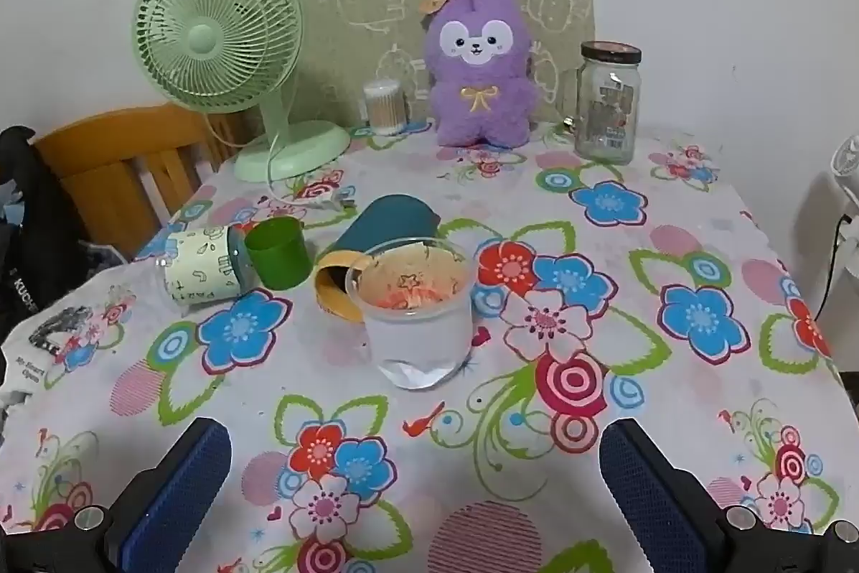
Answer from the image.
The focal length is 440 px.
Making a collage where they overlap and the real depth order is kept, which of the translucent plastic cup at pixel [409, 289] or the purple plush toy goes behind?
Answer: The purple plush toy.
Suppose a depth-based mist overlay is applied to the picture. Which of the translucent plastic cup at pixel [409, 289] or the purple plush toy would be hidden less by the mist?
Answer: The translucent plastic cup.
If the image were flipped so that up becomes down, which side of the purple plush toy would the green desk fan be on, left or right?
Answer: Left.
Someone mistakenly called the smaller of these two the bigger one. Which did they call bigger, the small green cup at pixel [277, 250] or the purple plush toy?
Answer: The small green cup.
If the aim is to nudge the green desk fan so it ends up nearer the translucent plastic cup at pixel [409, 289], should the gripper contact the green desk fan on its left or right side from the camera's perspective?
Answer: Left.
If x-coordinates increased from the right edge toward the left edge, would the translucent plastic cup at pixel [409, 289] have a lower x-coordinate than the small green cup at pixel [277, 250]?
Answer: Yes.
